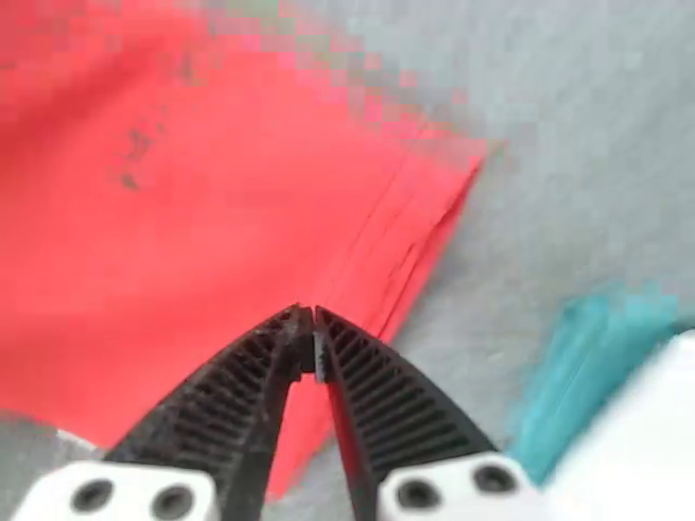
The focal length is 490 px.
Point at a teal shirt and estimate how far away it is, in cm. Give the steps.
Position in the image: (592, 347)
Edges: (509, 446), (649, 289)
Size in pixels = sqrt((649 - 509)**2 + (446 - 289)**2) = 210 px
Physical size ~ 8.8 cm
Distance from the camera = focal length * physical size / size in pixels = 490 * 8.8 / 210 = 20.5 cm
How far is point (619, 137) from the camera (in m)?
0.20
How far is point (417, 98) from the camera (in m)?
0.19
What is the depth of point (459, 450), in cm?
8.5
